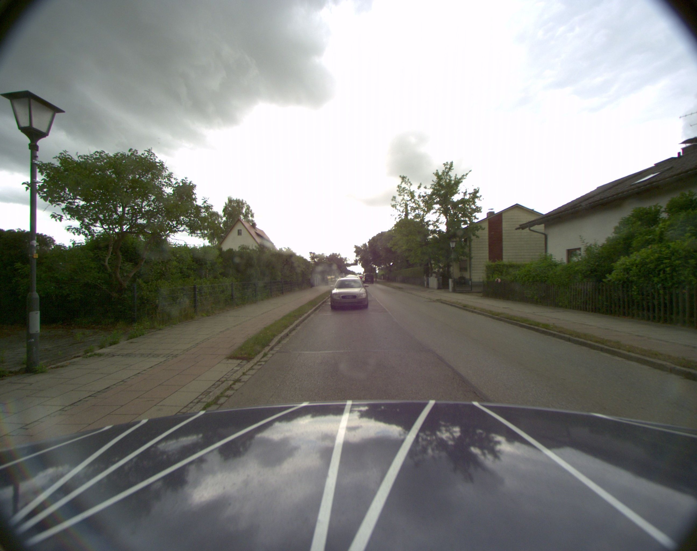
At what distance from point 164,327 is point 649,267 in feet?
43.0

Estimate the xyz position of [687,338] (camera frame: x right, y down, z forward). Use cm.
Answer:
(760, 136, 551)

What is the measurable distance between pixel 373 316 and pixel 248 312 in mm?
5222

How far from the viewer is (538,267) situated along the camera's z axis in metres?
11.0

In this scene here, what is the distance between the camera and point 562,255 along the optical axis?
577 inches

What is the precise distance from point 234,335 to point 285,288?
45.7ft

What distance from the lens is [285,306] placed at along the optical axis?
12.3m

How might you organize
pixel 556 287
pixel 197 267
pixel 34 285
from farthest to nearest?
1. pixel 197 267
2. pixel 556 287
3. pixel 34 285

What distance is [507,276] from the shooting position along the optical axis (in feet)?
44.9

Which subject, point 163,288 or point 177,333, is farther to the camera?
point 163,288

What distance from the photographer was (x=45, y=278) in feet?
20.4

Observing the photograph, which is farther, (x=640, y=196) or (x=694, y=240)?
(x=640, y=196)

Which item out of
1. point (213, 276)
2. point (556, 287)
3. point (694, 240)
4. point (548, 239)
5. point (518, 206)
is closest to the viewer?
point (694, 240)

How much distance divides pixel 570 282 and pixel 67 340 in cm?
1510

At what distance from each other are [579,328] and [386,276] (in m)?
59.5

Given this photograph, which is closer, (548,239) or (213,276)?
(213,276)

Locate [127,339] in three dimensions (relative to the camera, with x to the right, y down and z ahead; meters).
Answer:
(-5.39, 1.48, 5.93)

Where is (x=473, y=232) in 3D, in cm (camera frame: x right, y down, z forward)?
(1226, -448, 2418)

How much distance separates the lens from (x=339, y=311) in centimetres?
1118

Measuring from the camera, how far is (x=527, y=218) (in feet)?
84.9

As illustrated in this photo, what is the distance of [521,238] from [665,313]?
22.6 metres

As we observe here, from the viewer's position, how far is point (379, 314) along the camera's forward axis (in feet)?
33.7

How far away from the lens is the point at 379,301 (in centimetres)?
1511
